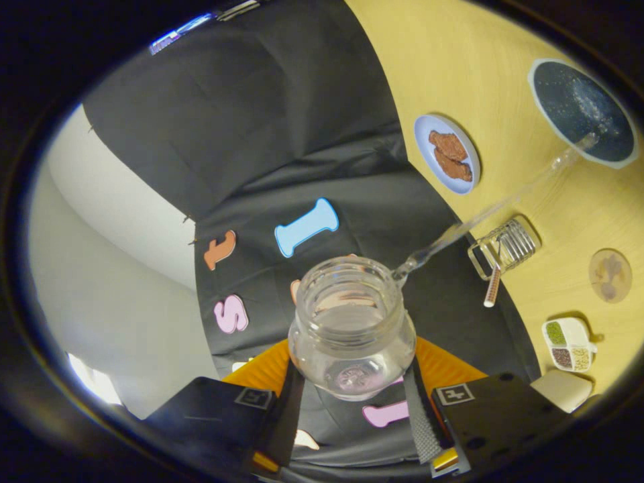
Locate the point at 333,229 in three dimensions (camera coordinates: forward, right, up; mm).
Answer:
(865, 43, 56)

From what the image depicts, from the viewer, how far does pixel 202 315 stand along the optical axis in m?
1.114

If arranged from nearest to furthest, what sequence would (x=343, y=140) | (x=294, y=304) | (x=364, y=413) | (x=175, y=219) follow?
(x=364, y=413)
(x=294, y=304)
(x=343, y=140)
(x=175, y=219)

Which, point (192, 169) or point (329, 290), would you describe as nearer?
point (329, 290)

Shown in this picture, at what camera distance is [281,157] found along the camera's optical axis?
100.2cm

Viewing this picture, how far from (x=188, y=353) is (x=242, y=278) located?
1.503m

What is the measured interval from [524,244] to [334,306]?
311mm

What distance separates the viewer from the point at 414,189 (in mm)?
728

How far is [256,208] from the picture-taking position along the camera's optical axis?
113.9cm

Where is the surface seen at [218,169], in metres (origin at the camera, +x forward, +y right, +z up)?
(0.951, -0.524, 0.405)

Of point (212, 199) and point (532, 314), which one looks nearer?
point (532, 314)

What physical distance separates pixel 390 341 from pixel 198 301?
1410mm

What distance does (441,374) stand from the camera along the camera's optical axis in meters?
0.075

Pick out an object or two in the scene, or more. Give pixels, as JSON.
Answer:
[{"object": "round coaster", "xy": [609, 276]}, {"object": "clear bottle", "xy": [351, 328]}, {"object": "ribbed glass cup", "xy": [504, 247]}]

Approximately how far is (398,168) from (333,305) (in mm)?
829

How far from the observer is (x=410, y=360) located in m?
0.091

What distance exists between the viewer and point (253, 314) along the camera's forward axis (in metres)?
0.914

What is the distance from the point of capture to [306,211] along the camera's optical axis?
3.194 feet
